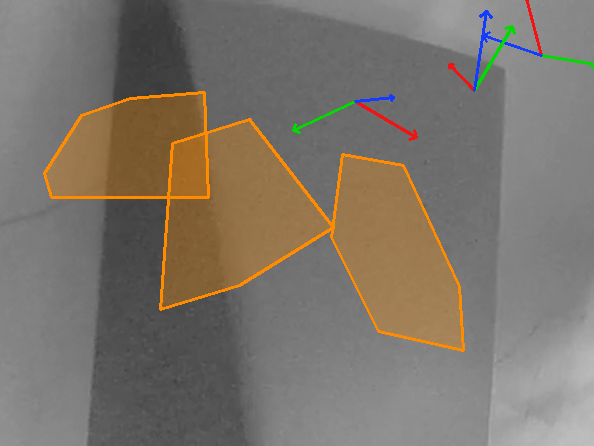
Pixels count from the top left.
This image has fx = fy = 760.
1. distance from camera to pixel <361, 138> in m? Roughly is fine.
approximately 0.12 m
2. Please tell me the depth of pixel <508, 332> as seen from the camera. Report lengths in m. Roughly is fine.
approximately 0.21 m
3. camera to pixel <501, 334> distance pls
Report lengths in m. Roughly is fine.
approximately 0.20 m
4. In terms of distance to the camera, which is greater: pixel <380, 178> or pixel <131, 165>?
pixel <380, 178>
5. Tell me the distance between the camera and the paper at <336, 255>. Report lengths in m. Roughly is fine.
approximately 0.11 m
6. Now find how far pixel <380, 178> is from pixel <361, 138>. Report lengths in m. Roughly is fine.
approximately 0.01 m
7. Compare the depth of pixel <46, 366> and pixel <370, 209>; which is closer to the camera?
pixel <46, 366>
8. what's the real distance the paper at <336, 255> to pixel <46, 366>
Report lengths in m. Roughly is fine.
approximately 0.05 m
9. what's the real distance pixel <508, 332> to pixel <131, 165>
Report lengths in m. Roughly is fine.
approximately 0.15 m
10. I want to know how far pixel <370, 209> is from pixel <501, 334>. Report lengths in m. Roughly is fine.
approximately 0.10 m
